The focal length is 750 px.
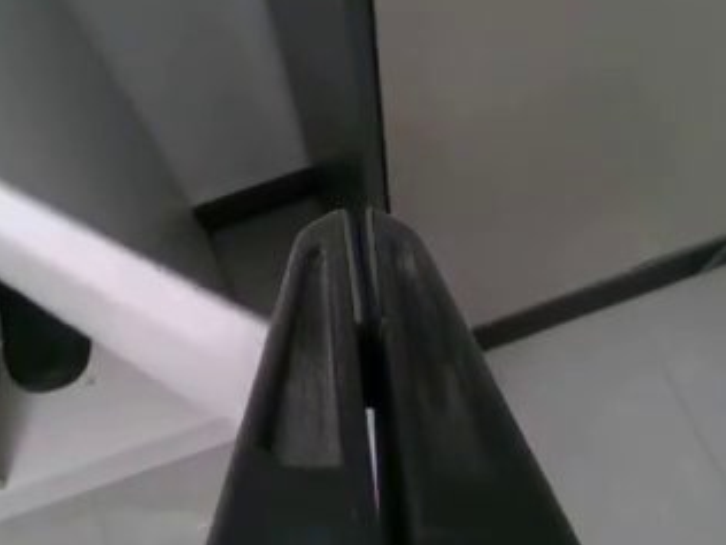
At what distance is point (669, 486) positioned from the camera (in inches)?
35.01

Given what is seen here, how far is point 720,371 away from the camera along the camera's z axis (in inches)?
36.47

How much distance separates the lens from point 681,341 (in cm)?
94.1

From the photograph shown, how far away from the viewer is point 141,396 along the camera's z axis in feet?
2.65

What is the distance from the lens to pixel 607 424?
910mm

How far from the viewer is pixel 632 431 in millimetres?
908

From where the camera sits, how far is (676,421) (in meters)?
0.91

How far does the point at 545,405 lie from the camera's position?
92.1 cm

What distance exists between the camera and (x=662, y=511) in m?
0.88
